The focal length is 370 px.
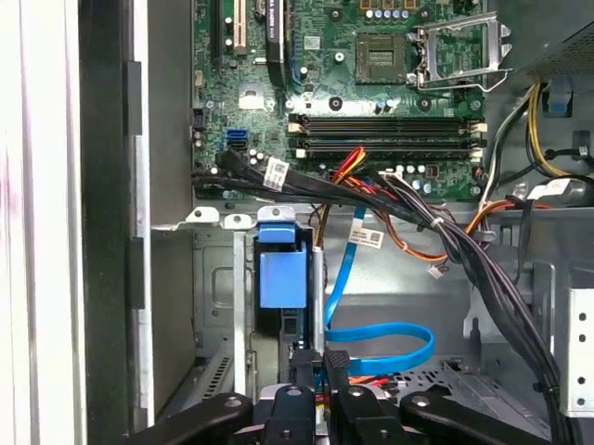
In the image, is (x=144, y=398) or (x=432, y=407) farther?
(x=144, y=398)

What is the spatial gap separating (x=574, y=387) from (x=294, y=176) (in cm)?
18.2

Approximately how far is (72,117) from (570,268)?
26.9cm

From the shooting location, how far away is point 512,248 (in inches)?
10.08

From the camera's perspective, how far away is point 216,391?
0.806ft

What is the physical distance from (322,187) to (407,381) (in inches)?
7.12

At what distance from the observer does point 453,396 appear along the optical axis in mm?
276

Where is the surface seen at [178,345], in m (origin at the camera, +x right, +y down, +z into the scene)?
(-0.085, 0.087, 0.267)

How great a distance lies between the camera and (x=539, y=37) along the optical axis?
0.25 meters

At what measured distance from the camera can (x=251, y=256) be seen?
0.583 ft

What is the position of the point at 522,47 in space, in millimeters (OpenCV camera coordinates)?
(167, -132, 267)

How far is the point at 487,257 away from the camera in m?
0.24

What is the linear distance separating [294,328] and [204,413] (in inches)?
3.13

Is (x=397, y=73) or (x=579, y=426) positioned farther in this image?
(x=397, y=73)

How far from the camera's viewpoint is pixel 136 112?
0.522 feet

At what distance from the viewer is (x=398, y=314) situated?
0.33 meters

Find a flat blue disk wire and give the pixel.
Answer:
(393, 328)

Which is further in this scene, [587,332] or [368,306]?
[368,306]
